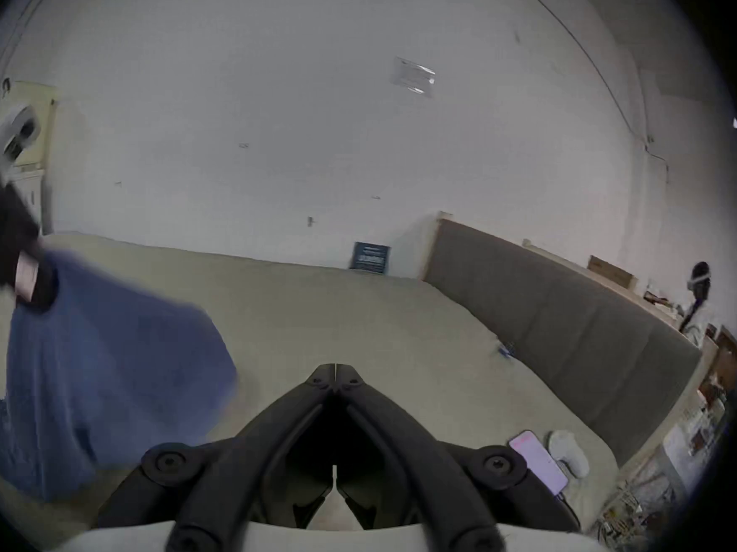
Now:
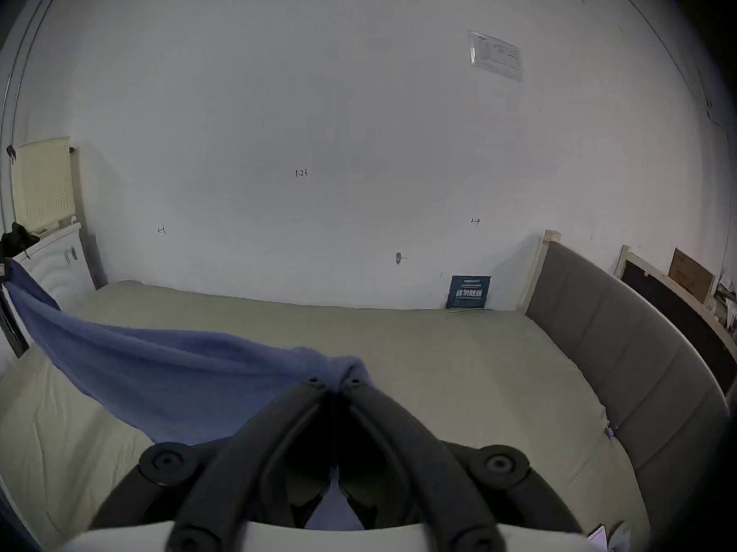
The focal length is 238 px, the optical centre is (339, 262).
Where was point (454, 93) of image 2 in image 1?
[369, 100]
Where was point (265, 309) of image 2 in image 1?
[195, 255]
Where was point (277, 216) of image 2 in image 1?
[217, 178]
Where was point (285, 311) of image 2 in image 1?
[211, 257]
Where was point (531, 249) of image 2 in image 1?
[425, 225]
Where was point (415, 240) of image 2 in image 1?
[324, 208]
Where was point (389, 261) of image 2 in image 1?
[302, 224]
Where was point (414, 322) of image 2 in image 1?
[319, 272]
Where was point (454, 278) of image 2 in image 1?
[357, 244]
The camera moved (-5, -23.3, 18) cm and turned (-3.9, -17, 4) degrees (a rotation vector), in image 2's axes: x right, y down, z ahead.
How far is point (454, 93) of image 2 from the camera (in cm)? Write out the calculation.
Match in image 1: (369, 100)
Lens distortion: too large to triangulate
Depth ≈ 59.2 cm
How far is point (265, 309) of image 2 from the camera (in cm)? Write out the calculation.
Match in image 1: (195, 255)
Lens distortion: too large to triangulate
Depth ≈ 83.2 cm
